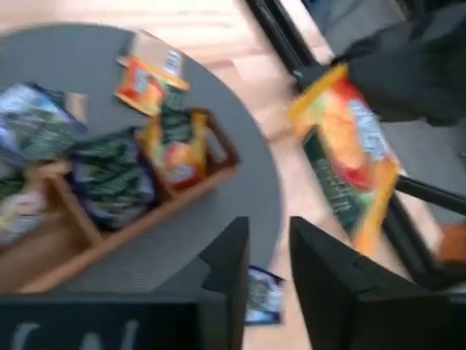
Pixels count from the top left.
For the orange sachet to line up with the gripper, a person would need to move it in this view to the left.
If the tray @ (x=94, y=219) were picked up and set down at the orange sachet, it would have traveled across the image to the right.
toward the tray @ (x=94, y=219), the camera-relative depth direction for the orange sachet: farther
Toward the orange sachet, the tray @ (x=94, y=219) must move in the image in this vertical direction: up.
